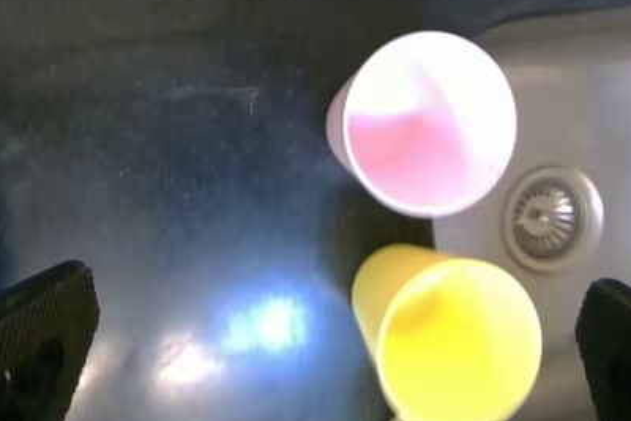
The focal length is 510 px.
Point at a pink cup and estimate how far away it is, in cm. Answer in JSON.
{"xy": [421, 112], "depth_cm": 29.3}
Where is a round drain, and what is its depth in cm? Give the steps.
Pixel: (554, 204)
Edges: (552, 167), (552, 270)
Size in the image = 270 - 167 = 103 px
Real size: about 6.7 cm
Depth = focal length * real size / size in the image = 510 * 6.7 / 103 = 33.2 cm
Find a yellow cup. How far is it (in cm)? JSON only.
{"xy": [442, 309], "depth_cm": 28.5}
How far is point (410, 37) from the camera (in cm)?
22.0
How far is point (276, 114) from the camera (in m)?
0.287
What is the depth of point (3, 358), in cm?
8.0
